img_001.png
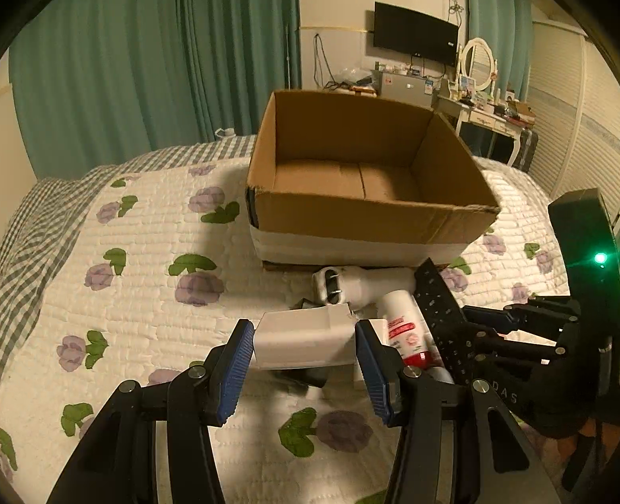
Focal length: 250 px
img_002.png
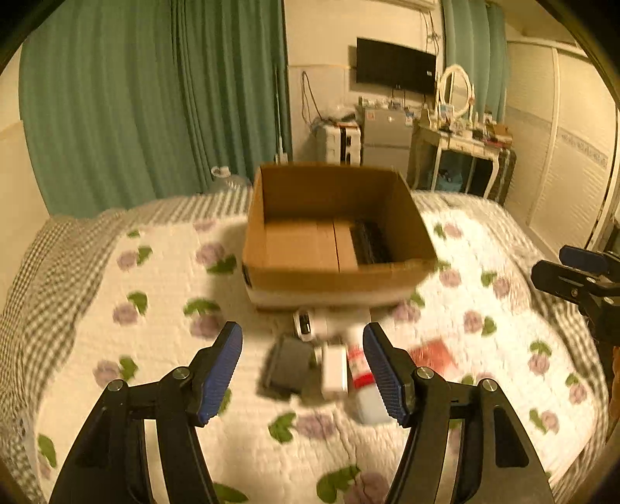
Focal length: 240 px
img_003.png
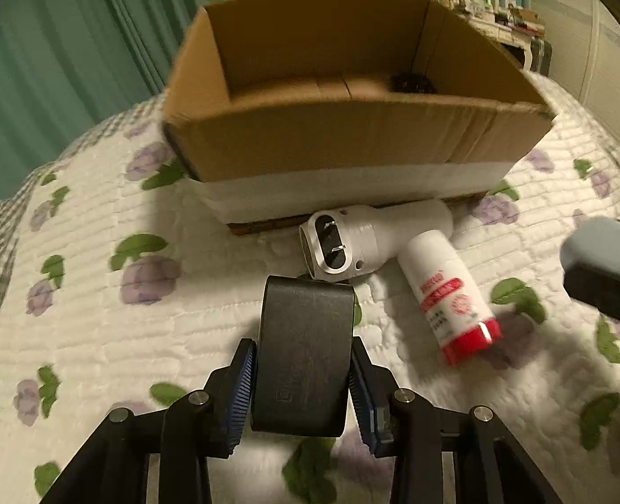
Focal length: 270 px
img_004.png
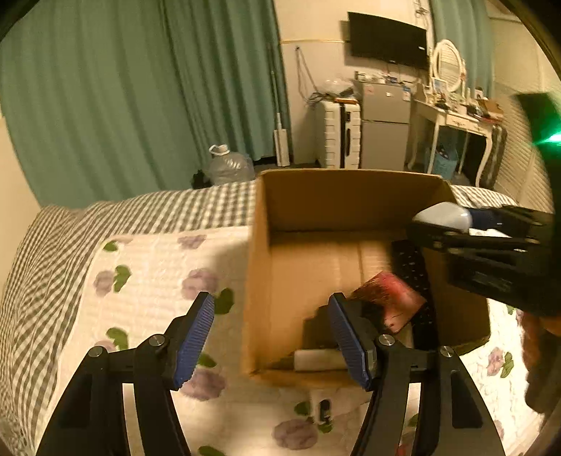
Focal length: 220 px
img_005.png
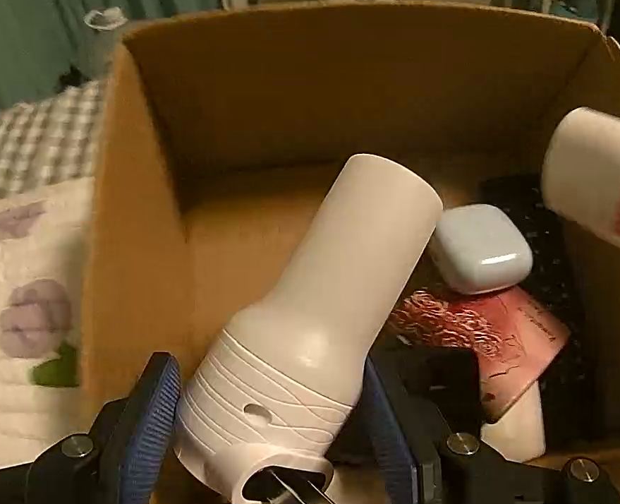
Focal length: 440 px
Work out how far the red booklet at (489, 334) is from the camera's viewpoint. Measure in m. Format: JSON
{"value_m": 0.174}
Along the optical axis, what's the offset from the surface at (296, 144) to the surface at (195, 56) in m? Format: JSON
{"value_m": -0.066}
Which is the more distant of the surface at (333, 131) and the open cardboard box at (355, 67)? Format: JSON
{"value": "surface at (333, 131)"}
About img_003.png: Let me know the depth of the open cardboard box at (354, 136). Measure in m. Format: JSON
{"value_m": 0.114}
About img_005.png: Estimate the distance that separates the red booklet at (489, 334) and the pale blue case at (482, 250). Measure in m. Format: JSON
{"value_m": 0.036}
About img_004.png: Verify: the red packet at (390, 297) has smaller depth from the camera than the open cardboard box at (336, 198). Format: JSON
{"value": true}
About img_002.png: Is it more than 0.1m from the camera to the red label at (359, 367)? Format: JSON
{"value": true}
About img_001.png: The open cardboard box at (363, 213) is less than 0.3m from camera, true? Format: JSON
{"value": true}
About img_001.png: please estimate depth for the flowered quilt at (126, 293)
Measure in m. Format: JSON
{"value_m": 0.207}
